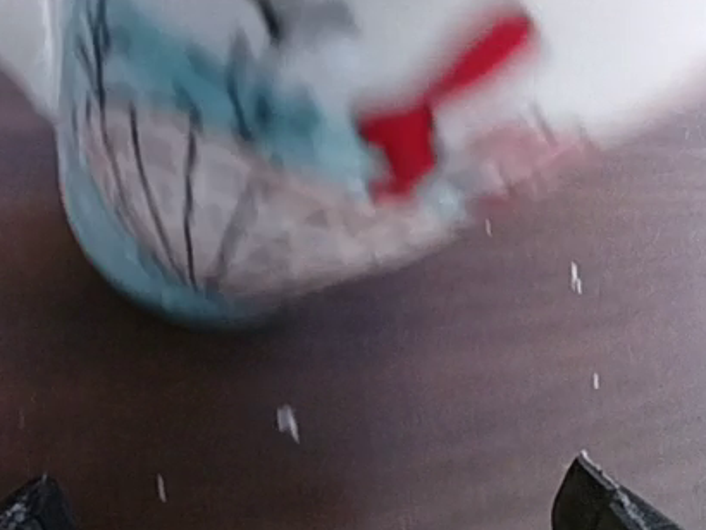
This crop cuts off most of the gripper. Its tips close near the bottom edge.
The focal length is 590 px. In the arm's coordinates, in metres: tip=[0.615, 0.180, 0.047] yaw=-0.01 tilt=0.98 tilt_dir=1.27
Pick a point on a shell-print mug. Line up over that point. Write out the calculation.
Shell-print mug: pixel (331, 28)
Spot straight below the gripper: (268, 515)
Offset right in the picture ≈ -0.029 m, ignoring height (the point only appears right of the landing spot because of the viewpoint)
Offset up in the picture ≈ 0.033 m
Picture right, in the arm's axes = (cos(yaw), sin(yaw)) = (cos(-0.01), sin(-0.01)) = (1.000, -0.010)
Picture up, in the arm's axes = (-sin(yaw), cos(yaw)) = (0.010, 1.000)
Move = offset right × picture right + offset up × picture up = -0.029 × (1.000, -0.010) + 0.033 × (0.010, 1.000) = (-0.029, 0.033) m
Target = tip + move = (0.615, 0.180) + (-0.029, 0.033) = (0.586, 0.213) m
Length of the move = √((-0.029)² + 0.033²) = 0.044 m
Lined up before the move (within 0.02 m)? 0.044 ≥ 0.02, so no
